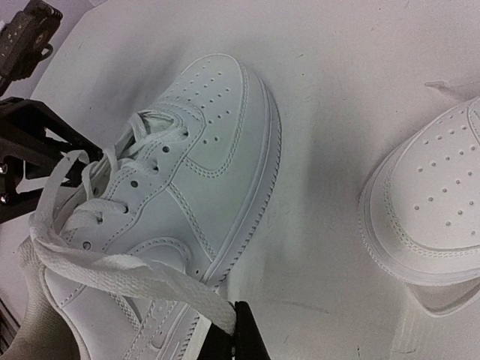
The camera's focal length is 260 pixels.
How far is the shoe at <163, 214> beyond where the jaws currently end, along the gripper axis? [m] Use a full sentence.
The shoe at <163, 214> lies ahead of the gripper tips, along the gripper axis, by 0.04 m.
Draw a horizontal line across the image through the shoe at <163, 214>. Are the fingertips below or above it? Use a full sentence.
In the image, the fingertips are below the shoe at <163, 214>.
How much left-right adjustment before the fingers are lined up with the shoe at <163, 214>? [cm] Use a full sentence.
In the left-right direction, the shoe at <163, 214> is displaced from the claw by 4 cm to the left.
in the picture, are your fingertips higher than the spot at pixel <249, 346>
Yes.
